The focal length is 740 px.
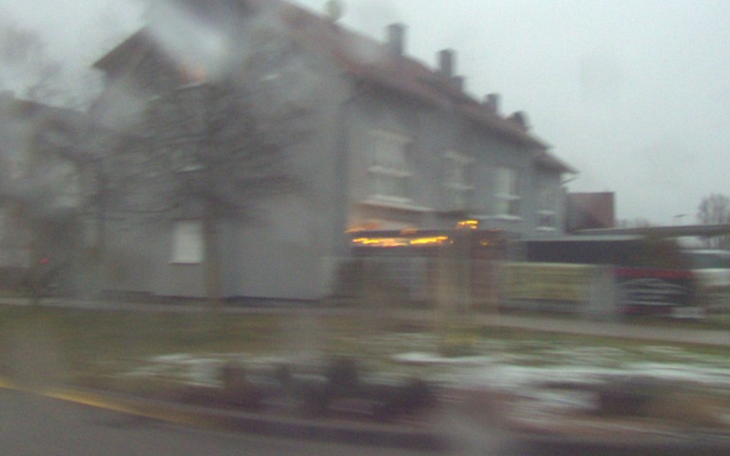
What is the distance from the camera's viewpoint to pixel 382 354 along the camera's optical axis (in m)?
10.4

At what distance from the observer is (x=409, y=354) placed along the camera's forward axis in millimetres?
10047

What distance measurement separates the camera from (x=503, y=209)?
3057 cm

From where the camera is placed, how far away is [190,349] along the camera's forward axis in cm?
1120

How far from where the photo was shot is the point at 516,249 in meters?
17.2

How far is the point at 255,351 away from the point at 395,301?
8409 mm

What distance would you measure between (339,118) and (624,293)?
9808 millimetres

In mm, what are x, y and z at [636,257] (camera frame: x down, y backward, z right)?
(600, -15602, 5674)

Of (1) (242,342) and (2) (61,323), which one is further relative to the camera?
(2) (61,323)

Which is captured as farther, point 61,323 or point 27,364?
point 61,323

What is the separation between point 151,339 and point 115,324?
10.6 ft

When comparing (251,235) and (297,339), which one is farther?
(251,235)

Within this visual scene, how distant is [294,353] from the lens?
10.6 m

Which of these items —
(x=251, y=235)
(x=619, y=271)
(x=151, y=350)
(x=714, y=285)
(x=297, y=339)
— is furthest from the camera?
(x=251, y=235)

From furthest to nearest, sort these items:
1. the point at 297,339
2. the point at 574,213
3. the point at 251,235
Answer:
the point at 574,213, the point at 251,235, the point at 297,339

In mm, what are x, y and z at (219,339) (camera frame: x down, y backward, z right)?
(1819, -12404, -2451)

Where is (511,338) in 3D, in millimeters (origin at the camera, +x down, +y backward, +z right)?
(1744, -12084, 2383)

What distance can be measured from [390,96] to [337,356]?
14.4 m

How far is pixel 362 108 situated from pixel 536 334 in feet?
37.7

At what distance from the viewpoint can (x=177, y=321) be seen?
15458mm

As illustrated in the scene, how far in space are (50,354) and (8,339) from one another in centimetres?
273

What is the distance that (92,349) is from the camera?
38.0 feet

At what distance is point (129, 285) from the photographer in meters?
26.7
